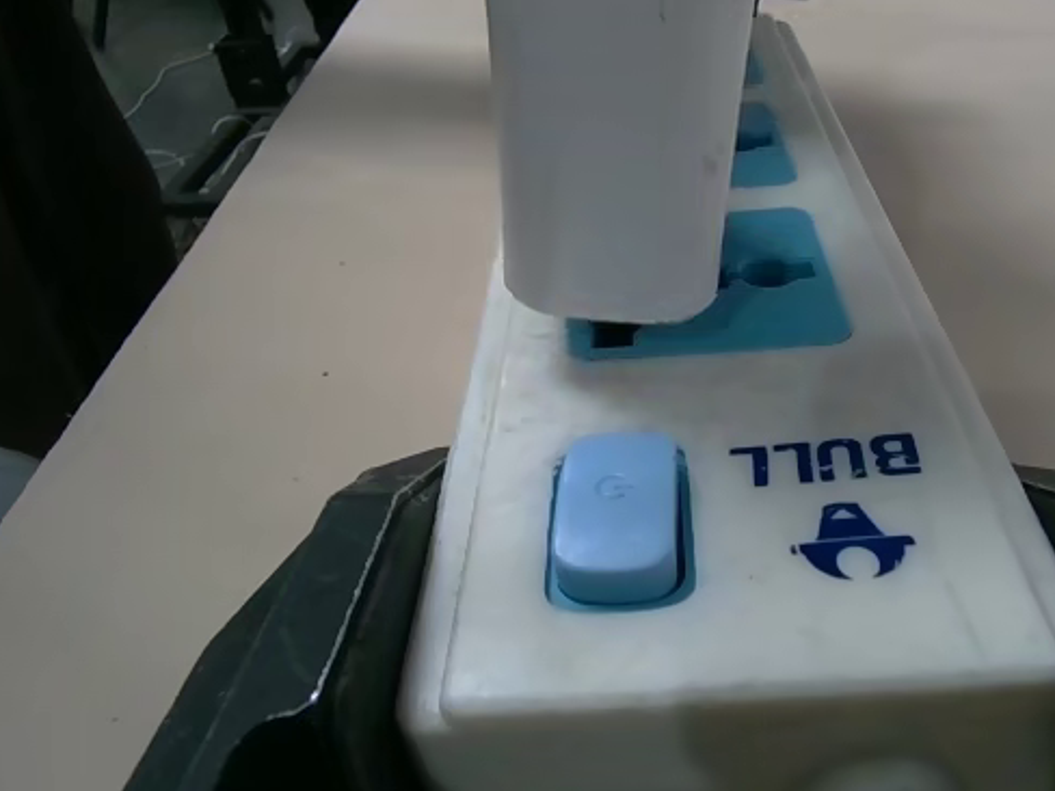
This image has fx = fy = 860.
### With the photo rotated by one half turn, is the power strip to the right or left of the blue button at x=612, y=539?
left

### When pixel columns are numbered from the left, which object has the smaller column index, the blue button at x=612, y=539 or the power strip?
the blue button

